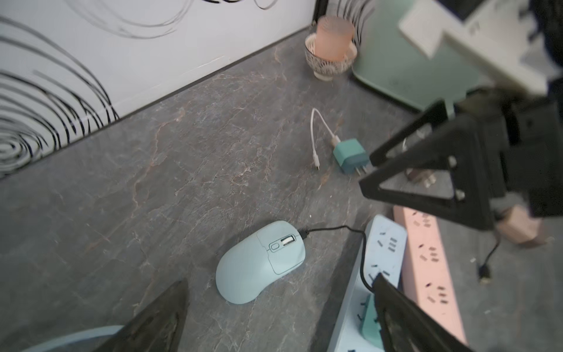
Projected onto the approach axis, the distance from the fingertips to the pink power strip at (x=425, y=273) comes to 9.4 cm.
The side offset from the fingertips to the blue power strip at (x=386, y=233) works out to 13.4 cm right.
The straight-line distance between the gripper tips and the mouse at (x=268, y=254) is 12.9 cm.
The remaining forward travel before the fingers are even with the blue power strip at (x=386, y=233) is 12.9 cm.
The off-center distance of the pink power strip at (x=425, y=273) from the gripper centerline is 16.7 cm right.
